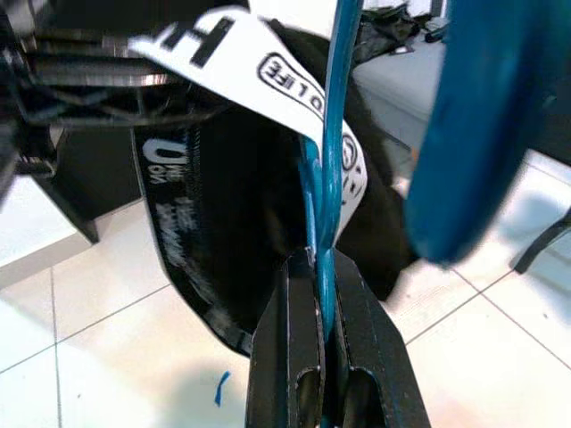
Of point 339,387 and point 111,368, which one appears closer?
point 339,387

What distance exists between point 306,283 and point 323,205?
0.018 m

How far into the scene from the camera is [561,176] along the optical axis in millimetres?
1050

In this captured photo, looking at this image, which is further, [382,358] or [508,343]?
[508,343]

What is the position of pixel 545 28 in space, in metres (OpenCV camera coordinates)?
(0.043, -0.029, 0.059)

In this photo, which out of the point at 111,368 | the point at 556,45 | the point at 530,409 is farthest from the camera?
the point at 111,368

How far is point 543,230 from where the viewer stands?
37.28 inches

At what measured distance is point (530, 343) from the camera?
810 millimetres

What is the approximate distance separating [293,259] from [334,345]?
0.021 m

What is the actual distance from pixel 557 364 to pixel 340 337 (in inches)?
37.96

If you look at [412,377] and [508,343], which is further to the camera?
[508,343]

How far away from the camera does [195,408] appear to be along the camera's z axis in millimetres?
838

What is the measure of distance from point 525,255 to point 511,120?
3.207 feet

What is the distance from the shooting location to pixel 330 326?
7.4cm

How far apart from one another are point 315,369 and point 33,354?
122.1 cm

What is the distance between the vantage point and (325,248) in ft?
0.266

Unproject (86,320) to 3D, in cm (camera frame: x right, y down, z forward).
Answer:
(-56.0, 32.2, 102.7)

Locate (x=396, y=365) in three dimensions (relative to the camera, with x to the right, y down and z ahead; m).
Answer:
(0.020, 0.028, 0.064)

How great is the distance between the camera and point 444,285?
926 mm

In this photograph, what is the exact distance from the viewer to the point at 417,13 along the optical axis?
1.291 metres

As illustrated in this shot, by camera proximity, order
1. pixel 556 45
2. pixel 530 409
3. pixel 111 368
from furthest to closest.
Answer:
pixel 111 368
pixel 530 409
pixel 556 45

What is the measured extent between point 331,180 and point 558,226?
1.017 m

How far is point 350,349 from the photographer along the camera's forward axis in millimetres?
66
